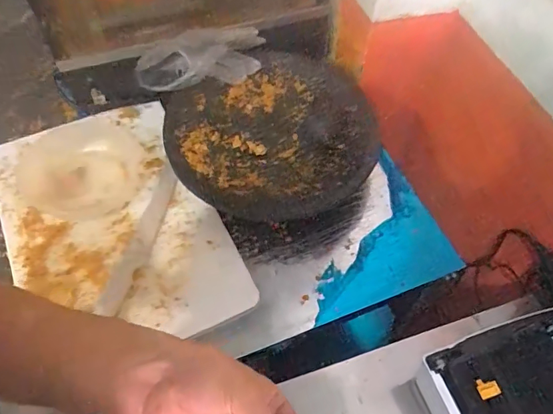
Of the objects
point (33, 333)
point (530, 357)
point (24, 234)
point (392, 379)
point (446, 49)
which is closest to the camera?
point (33, 333)

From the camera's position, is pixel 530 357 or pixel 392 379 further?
pixel 392 379

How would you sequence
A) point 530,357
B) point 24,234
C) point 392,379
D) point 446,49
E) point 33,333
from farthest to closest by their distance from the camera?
point 446,49 → point 24,234 → point 392,379 → point 530,357 → point 33,333

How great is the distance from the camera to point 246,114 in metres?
0.790

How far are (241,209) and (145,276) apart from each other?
170mm

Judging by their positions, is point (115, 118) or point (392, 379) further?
point (115, 118)

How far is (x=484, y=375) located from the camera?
525 millimetres

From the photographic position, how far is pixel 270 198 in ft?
2.298

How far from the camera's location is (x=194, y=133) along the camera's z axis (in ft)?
2.369

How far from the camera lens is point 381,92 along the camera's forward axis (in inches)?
32.19

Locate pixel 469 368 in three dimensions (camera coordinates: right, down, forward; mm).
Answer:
(221, 185, 530)

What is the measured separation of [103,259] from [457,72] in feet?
2.085

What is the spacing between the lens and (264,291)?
658mm

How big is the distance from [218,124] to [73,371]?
1.615 ft

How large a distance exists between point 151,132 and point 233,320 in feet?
1.250

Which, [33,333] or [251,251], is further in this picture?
[251,251]

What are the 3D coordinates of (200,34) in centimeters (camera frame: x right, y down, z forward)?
(-11.7, -26.7, 71.8)

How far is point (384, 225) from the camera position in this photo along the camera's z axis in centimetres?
71.8

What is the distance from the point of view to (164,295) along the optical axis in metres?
0.642

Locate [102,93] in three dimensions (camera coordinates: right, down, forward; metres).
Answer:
(-0.298, -0.194, 0.791)

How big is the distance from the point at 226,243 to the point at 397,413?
0.321 metres

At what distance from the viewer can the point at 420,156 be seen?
33.60 inches

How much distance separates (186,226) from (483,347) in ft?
1.424
